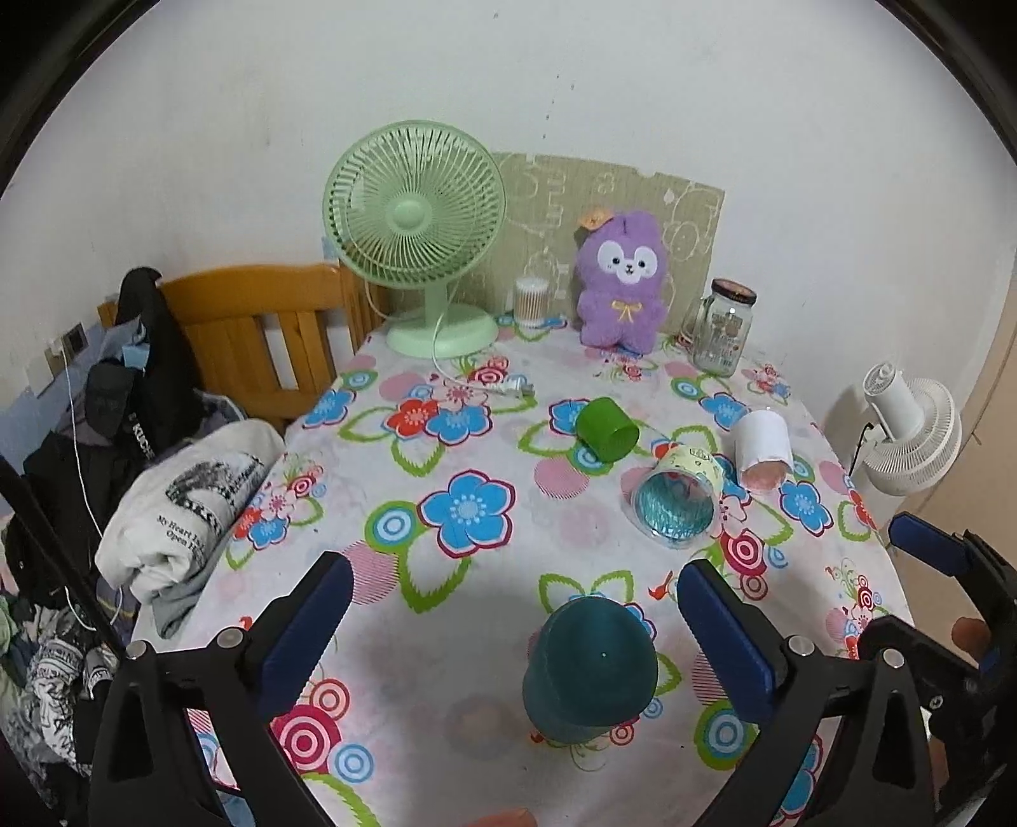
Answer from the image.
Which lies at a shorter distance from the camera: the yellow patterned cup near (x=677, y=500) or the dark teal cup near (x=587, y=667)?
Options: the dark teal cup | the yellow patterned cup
the dark teal cup
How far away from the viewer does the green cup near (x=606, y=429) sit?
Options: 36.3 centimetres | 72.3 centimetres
36.3 centimetres
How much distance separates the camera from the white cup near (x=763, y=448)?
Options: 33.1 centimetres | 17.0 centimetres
33.1 centimetres
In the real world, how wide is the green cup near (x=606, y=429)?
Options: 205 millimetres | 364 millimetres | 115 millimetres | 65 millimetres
65 millimetres
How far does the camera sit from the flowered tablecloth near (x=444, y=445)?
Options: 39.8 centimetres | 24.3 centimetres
39.8 centimetres
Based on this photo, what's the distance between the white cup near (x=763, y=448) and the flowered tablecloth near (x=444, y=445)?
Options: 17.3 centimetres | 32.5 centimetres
32.5 centimetres
